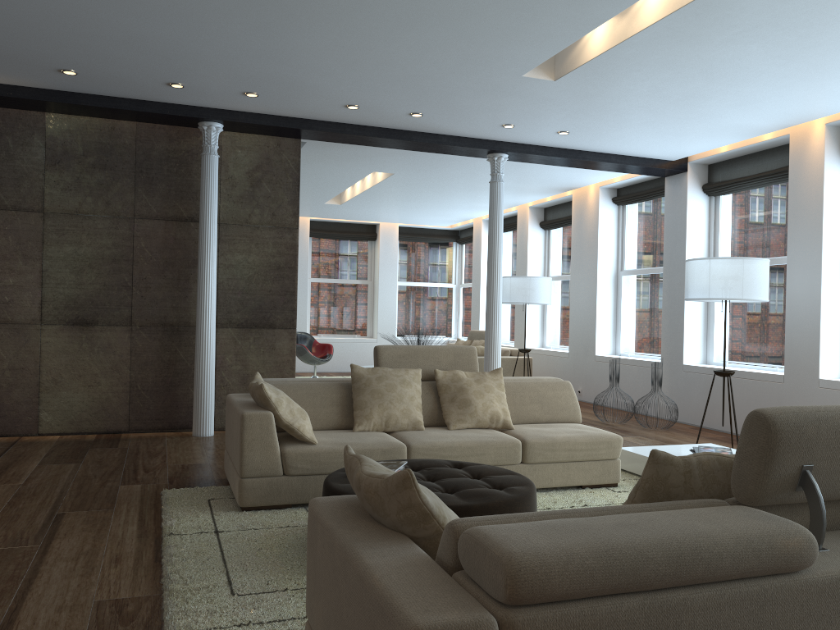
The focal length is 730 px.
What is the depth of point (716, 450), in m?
5.122
